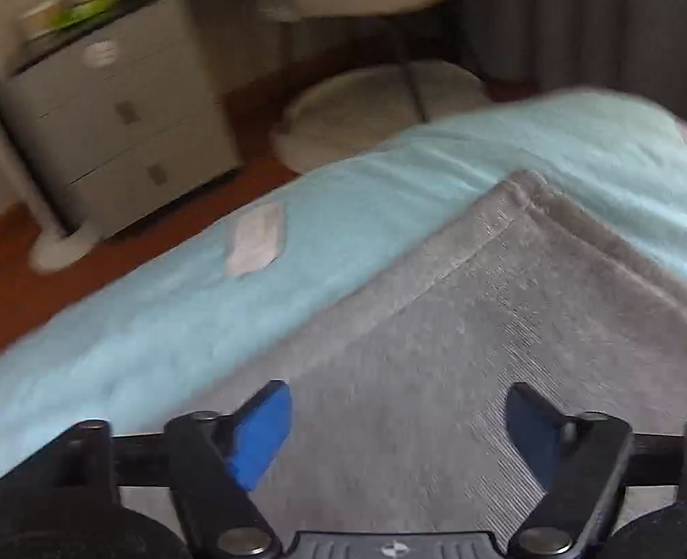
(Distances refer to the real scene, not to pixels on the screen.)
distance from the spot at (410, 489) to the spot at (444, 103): 124.7 cm
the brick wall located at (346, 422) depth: Not found
